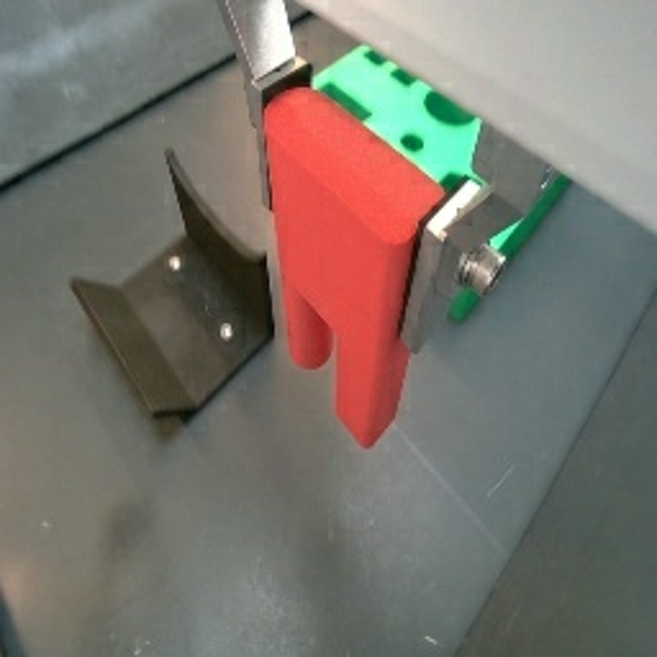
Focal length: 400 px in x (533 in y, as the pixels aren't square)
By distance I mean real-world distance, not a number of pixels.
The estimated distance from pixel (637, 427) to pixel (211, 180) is 0.396 metres.
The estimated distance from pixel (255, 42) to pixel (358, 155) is 0.046 metres.
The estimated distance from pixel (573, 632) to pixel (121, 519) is 0.273 metres.
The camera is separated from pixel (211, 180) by 0.416 metres.
